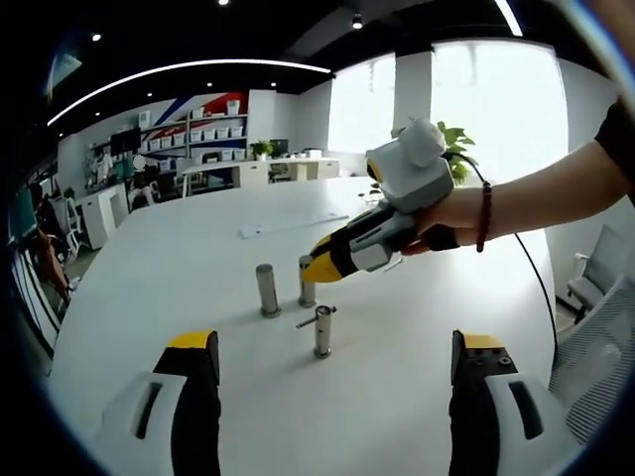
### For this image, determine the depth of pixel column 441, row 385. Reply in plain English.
0.15 m.

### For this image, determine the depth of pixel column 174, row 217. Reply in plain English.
0.54 m.

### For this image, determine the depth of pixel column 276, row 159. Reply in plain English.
3.14 m.

